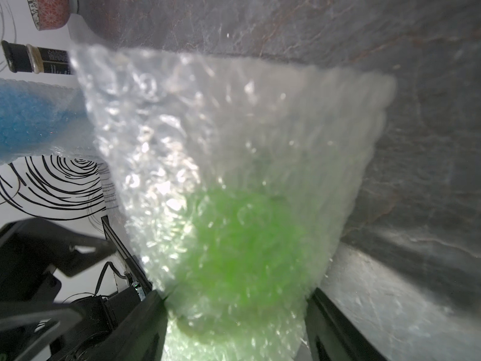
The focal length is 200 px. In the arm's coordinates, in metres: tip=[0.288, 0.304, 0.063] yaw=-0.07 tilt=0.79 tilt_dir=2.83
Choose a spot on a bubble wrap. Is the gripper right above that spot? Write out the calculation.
Bubble wrap: pixel (11, 119)
Going straight down, the gripper lands at: (298, 245)
Gap right in the picture ≈ -0.293 m
Gap up in the picture ≈ 0.070 m
Picture right, in the arm's axes = (cos(yaw), sin(yaw)) = (cos(-0.07), sin(-0.07)) = (0.998, -0.070)
Picture up, in the arm's axes = (-sin(yaw), cos(yaw)) = (0.070, 0.998)
Move = gap right · picture right + gap up · picture up = -0.293 · (0.998, -0.070) + 0.070 · (0.070, 0.998) = (-0.288, 0.090) m
New position = tip + move = (0.288, 0.304) + (-0.288, 0.090) = (0.000, 0.394) m
Distance to move = √((-0.288)² + 0.090²) = 0.302 m
Lined up (within 0.02 m)? 0.302 ≥ 0.02, so no
